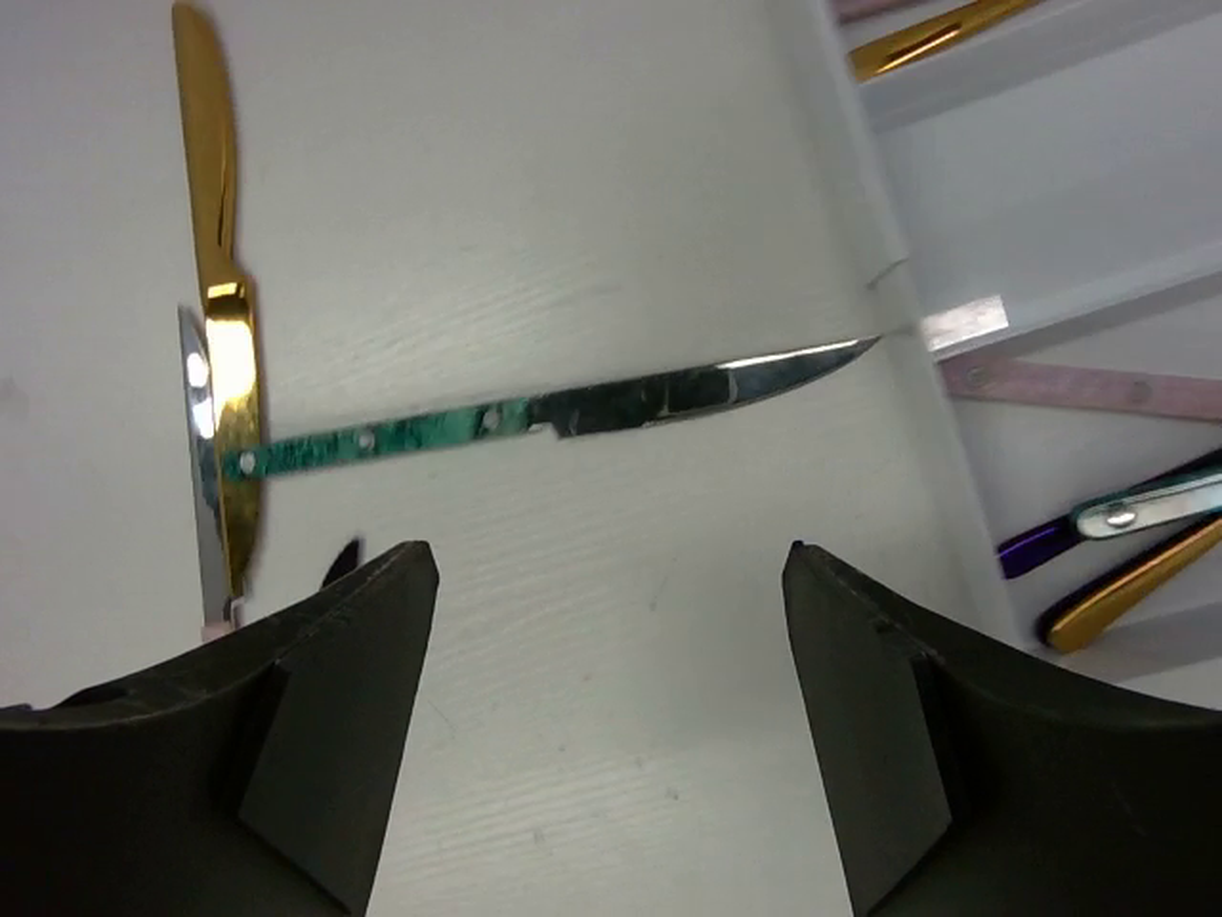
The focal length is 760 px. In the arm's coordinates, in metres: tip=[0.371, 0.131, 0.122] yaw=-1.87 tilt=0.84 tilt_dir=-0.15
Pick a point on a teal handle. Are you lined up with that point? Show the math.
Teal handle: at (503, 419)
Where the gripper would land if lowered vertically: (663, 504)
Error right in the picture ~ -0.058 m
Error up in the picture ~ 0.030 m
Picture right, in the arm's axes = (cos(yaw), sin(yaw)) = (cos(-1.87), sin(-1.87)) = (-0.295, -0.956)
Picture up, in the arm's axes = (-sin(yaw), cos(yaw)) = (0.956, -0.295)
Move = error right * picture right + error up * picture up = -0.058 * (-0.295, -0.956) + 0.030 * (0.956, -0.295) = (0.046, 0.047) m
New position = tip + move = (0.371, 0.131) + (0.046, 0.047) = (0.417, 0.178) m
Distance to move = sqrt(0.046**2 + 0.047**2) = 0.066 m
Lined up (within 0.02 m)? 0.066 >= 0.02, so no
